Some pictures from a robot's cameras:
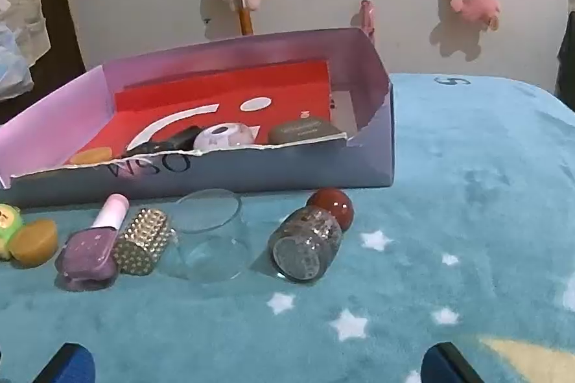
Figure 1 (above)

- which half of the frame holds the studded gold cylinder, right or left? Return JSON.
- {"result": "left"}
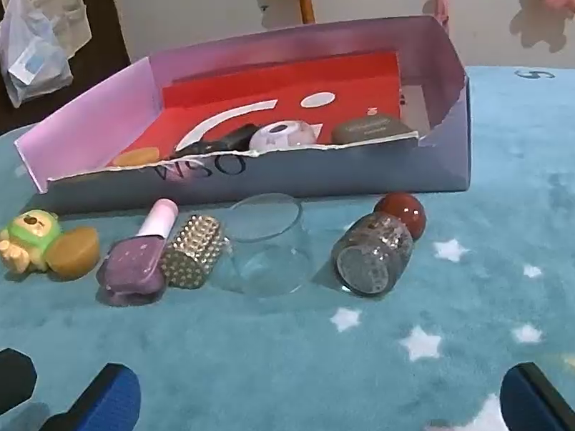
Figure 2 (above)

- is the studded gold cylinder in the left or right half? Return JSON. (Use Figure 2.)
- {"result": "left"}
